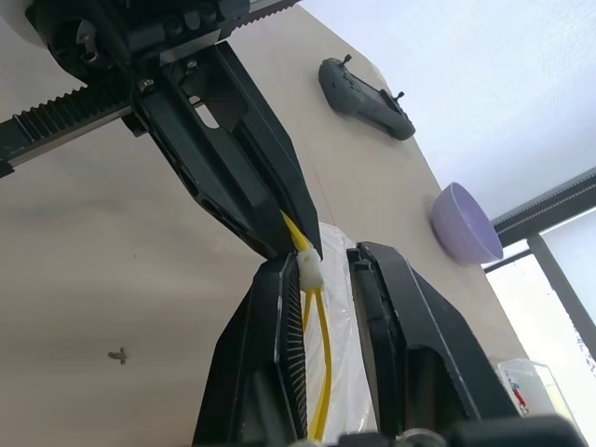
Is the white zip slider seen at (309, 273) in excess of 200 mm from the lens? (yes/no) No.
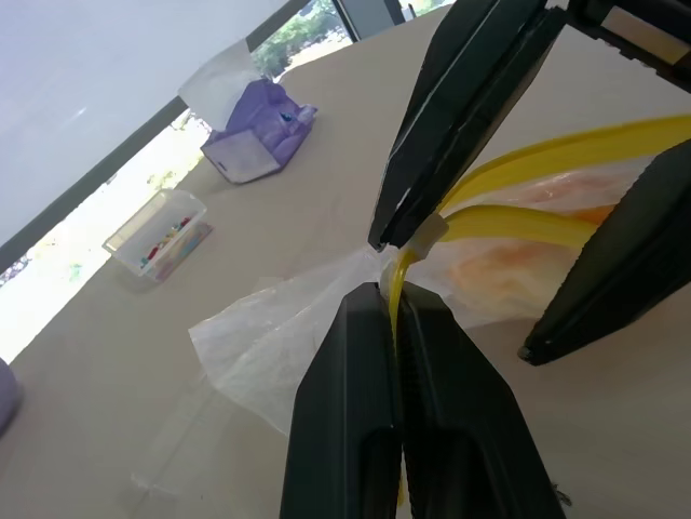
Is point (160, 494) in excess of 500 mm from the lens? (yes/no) No.
